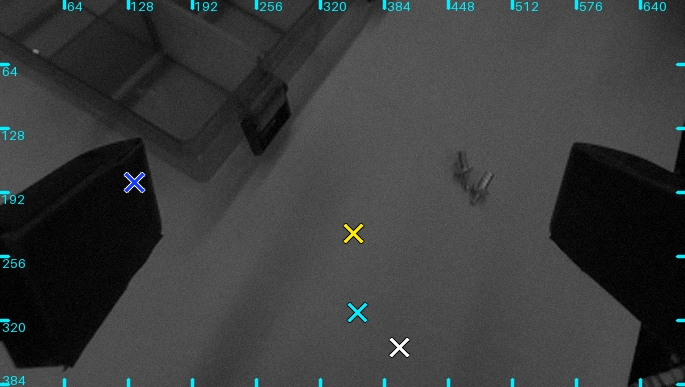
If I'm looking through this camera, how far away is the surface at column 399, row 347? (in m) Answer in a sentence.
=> Measured from the camera, the surface at column 399, row 347 is 0.168 metres away.
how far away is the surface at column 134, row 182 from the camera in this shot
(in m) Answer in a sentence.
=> The estimated depth of the surface at column 134, row 182 from the camera is 0.075 metres.
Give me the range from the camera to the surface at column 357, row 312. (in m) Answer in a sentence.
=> The scene depth at the surface at column 357, row 312 is 0.170 metres.
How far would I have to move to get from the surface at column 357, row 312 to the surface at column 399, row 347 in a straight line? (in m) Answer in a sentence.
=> The actual distance between the surface at column 357, row 312 and the surface at column 399, row 347 is close to 0.023 metres.
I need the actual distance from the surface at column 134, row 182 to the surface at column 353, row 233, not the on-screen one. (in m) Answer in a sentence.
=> A straight line from the surface at column 134, row 182 to the surface at column 353, row 233 would be 0.118 metres long.
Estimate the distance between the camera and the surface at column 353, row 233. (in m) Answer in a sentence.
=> The photo places the surface at column 353, row 233 at a depth of 0.182 metres.
